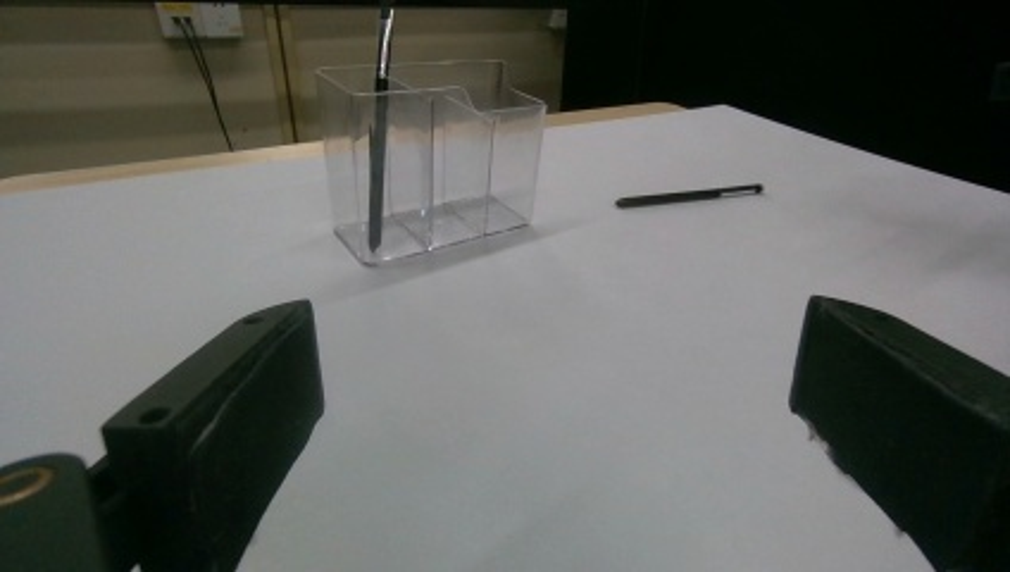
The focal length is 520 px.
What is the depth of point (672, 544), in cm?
18.0
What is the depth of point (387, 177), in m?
0.282
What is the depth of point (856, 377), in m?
0.079
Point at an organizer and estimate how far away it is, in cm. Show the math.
Pixel: (458, 160)
Opposite edges: (326, 166), (540, 156)
Apparent span = sqrt((540 - 326)^2 + (166 - 156)^2) = 214 px
True span: about 13.3 cm
Depth = focal length * true span / apparent span = 520 * 13.3 / 214 = 32.3 cm
